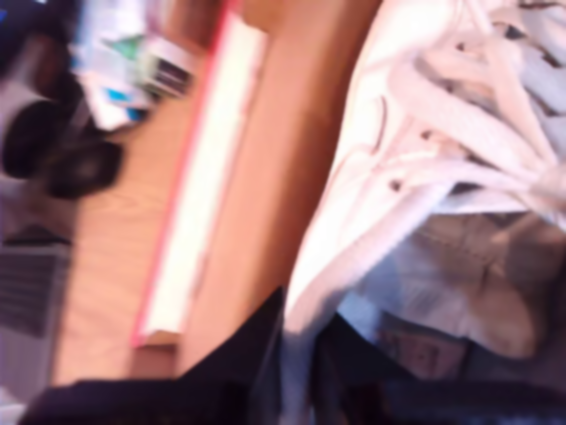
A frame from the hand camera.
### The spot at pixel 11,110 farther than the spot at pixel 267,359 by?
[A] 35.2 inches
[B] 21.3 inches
B

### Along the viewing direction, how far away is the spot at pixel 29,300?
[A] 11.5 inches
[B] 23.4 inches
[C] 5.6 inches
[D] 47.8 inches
B

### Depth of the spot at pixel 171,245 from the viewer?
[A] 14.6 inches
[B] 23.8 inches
A

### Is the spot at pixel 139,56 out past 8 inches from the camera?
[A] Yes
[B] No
A

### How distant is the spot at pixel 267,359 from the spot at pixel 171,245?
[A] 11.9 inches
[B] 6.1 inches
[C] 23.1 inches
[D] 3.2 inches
A

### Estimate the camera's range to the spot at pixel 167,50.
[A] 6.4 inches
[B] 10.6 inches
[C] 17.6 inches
C

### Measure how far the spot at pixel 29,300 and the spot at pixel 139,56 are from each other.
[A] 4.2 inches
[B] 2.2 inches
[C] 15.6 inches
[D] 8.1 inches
C

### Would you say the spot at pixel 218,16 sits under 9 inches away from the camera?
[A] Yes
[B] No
B

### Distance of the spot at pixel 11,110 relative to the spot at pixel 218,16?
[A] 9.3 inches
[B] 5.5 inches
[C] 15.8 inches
C

